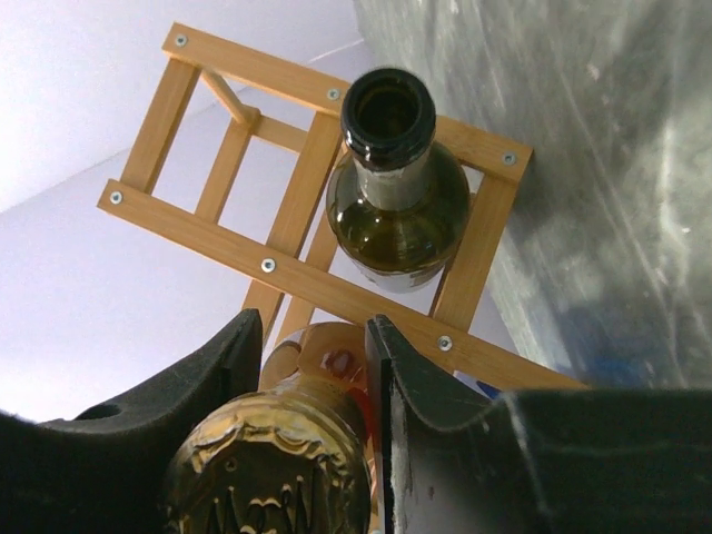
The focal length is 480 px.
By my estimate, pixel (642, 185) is 179 mm from the camera.
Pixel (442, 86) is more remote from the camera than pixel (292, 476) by 304 mm.
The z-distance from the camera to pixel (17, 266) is 710 mm.
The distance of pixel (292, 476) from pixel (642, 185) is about 166 mm.
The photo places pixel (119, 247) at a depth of 689 mm.
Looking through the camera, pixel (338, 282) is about 265 mm away.
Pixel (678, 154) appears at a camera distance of 152 mm.
